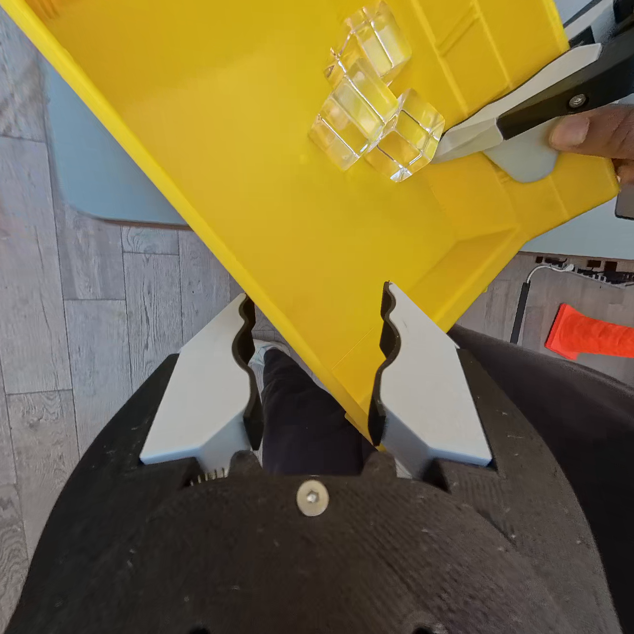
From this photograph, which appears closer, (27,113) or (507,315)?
(27,113)

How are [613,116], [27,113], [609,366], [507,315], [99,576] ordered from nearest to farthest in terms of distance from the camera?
[99,576] < [613,116] < [27,113] < [507,315] < [609,366]

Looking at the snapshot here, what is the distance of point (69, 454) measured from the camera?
2.939 ft

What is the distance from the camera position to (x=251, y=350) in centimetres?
10.9

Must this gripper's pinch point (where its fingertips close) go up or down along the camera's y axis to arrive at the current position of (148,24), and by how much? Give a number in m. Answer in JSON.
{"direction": "up", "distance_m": 0.154}

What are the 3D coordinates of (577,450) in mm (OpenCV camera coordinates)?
(177, 91, 181)

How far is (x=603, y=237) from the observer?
0.414 m

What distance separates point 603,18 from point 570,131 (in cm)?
5.0

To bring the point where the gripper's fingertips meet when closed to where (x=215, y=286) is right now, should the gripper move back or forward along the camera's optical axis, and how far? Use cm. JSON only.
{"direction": "forward", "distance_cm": 82.2}

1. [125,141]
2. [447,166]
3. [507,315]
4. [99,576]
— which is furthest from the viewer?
[507,315]

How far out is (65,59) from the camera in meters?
0.080

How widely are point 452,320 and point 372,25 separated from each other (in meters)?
0.203

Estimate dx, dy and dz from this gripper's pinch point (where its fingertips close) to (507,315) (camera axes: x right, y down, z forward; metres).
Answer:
(1.111, 0.004, 1.398)

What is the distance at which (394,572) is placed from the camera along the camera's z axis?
42mm

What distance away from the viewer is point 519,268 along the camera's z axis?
60.11 inches

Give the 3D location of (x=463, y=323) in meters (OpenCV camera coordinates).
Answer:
(0.795, 0.035, 1.441)

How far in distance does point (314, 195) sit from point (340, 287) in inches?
2.83

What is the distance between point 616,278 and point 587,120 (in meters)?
2.468

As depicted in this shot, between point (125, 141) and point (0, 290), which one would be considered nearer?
point (125, 141)

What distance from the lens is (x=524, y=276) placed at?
61.02 inches

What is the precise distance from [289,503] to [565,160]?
0.251m

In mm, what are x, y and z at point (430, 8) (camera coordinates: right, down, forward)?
(72, -196, 169)

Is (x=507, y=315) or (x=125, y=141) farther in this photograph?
(x=507, y=315)

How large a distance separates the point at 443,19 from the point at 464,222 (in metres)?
0.138

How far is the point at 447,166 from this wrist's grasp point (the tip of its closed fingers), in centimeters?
17.0

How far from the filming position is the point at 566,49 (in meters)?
0.142

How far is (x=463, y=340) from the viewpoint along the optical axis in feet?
1.133
